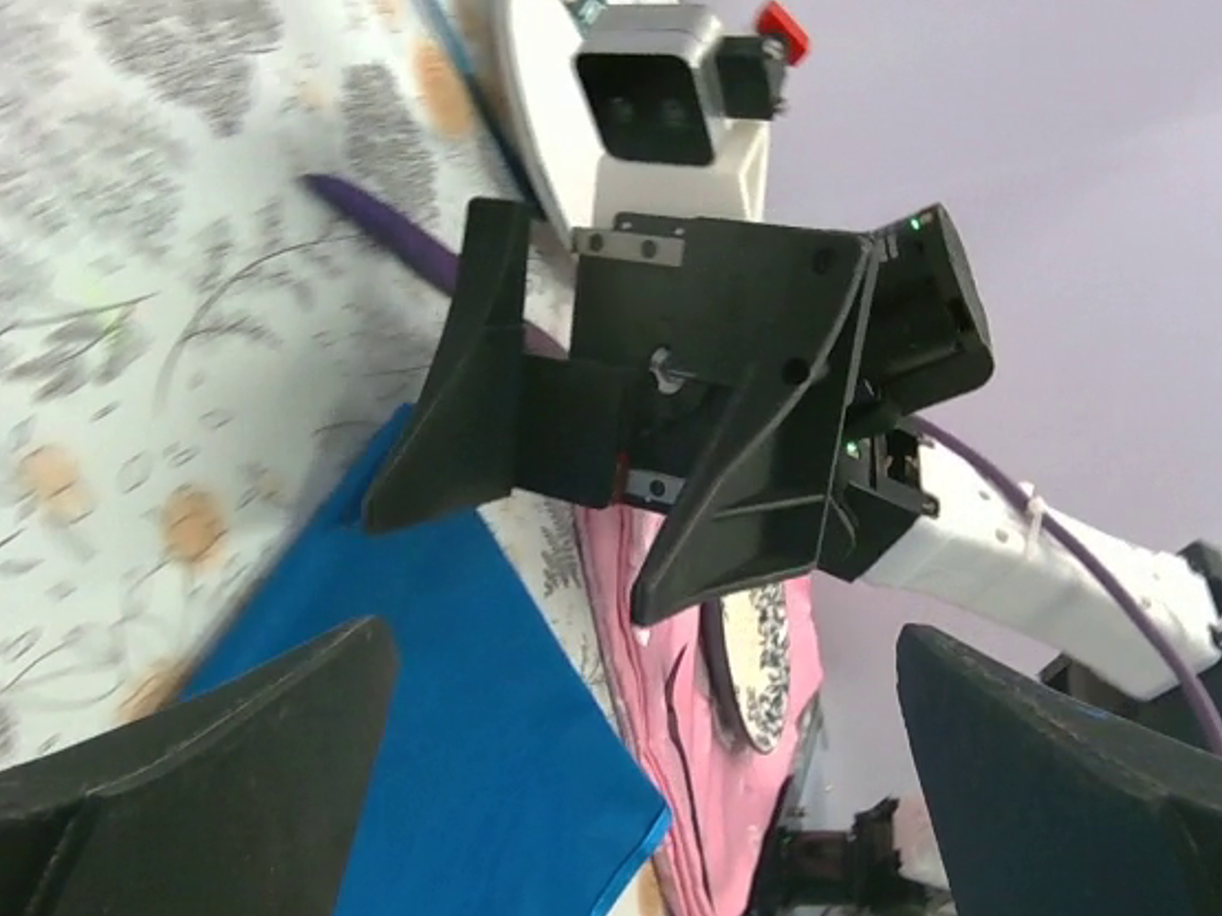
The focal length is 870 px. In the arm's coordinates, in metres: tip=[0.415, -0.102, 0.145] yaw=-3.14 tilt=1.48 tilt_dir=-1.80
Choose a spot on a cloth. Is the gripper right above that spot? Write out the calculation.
Cloth: at (514, 818)
Spot straight below the gripper: (99, 699)
Gap right in the image ≈ 0.185 m
Gap up in the image ≈ -0.003 m
Image right, in the arm's axes = (cos(yaw), sin(yaw)) = (cos(-3.14), sin(-3.14)) = (-1.000, -0.002)
Image up, in the arm's axes = (-sin(yaw), cos(yaw)) = (0.002, -1.000)
Move = gap right × image right + gap up × image up = 0.185 × (-1.000, -0.002) + (-0.003) × (0.002, -1.000) = (-0.185, 0.003) m
Goal = tip + move = (0.415, -0.102) + (-0.185, 0.003) = (0.230, -0.099) m
Length of the move = √((-0.185)² + 0.003²) = 0.185 m
Lined up (within 0.02 m)? 0.185 ≥ 0.02, so no
